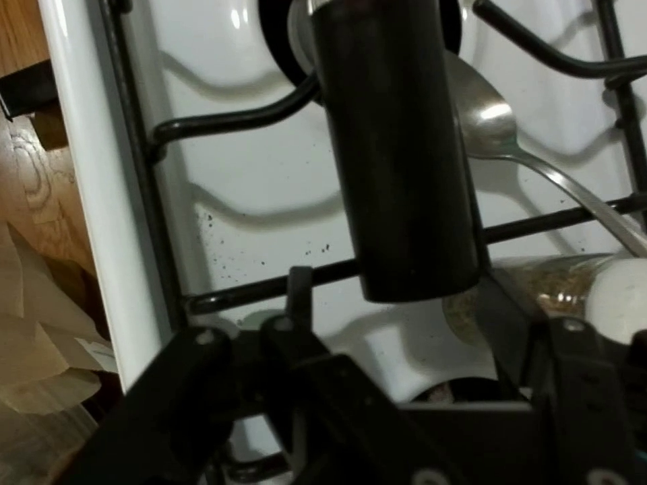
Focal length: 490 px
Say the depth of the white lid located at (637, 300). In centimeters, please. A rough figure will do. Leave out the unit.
16
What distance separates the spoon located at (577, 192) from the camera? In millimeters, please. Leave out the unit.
211
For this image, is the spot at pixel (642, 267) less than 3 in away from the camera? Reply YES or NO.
NO
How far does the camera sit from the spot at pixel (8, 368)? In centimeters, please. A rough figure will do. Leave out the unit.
26
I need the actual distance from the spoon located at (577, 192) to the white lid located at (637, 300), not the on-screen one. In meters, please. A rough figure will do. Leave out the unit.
0.07
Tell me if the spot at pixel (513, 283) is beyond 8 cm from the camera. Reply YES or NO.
YES
